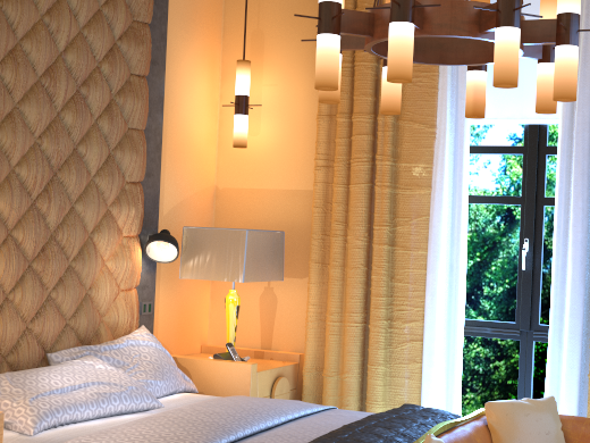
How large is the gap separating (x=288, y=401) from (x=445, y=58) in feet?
6.11

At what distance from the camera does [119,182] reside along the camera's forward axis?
5429 millimetres

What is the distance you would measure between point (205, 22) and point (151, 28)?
688mm

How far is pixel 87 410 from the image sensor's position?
14.7 feet

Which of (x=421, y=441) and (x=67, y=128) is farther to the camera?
(x=67, y=128)

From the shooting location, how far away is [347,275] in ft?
19.2

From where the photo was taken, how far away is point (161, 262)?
573 centimetres

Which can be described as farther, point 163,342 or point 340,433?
point 163,342

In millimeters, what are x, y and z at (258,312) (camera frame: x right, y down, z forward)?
(-229, 574, 6345)

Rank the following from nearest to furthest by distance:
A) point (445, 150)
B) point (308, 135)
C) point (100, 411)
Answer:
1. point (100, 411)
2. point (445, 150)
3. point (308, 135)

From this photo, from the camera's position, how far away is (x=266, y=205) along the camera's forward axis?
634 cm

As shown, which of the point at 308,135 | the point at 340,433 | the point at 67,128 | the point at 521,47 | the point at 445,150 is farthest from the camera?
the point at 308,135

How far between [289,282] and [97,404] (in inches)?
77.5

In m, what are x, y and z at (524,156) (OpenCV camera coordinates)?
(1.36, -0.39, 5.88)

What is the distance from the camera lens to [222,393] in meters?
5.63

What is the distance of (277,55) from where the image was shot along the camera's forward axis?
6344mm

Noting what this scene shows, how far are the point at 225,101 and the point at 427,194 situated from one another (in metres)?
1.56

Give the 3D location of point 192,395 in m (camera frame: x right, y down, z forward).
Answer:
(-0.54, 0.93, 5.39)

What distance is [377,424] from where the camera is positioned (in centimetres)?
428

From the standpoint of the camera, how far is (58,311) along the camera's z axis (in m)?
5.03

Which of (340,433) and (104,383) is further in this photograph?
(104,383)

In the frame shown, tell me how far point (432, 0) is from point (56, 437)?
2315 mm

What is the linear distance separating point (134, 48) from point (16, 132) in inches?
40.9
